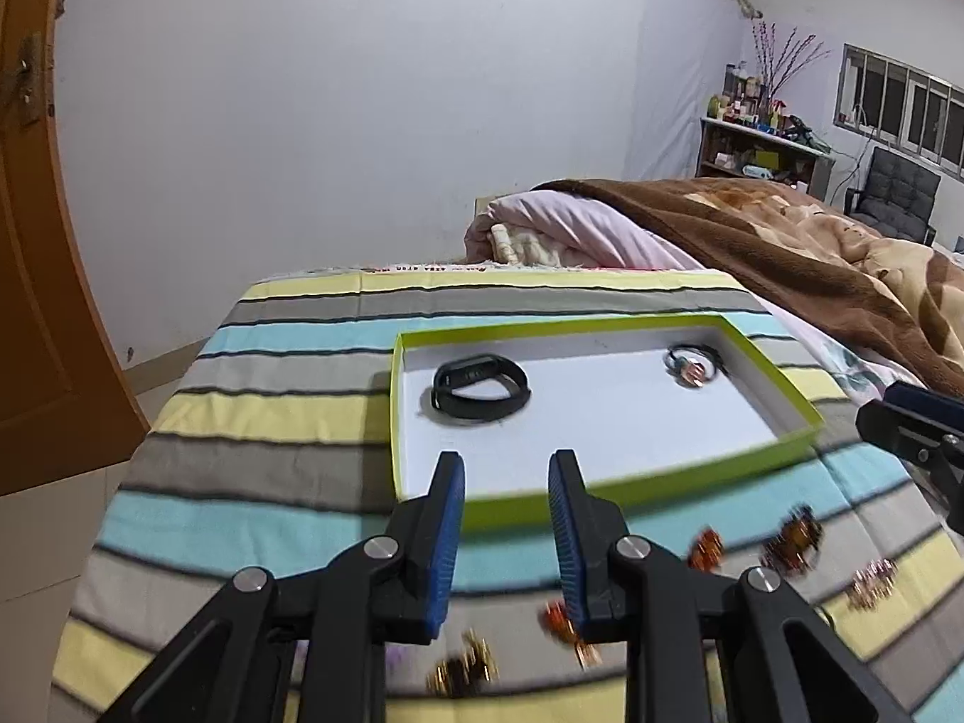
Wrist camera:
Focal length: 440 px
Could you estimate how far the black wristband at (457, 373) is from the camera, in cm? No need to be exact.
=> 30 centimeters
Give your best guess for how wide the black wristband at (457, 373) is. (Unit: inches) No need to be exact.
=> 3 inches
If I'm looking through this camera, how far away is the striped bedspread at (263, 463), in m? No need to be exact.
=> 0.24 meters
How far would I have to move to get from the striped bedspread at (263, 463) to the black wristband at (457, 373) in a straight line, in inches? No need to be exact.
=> 6 inches
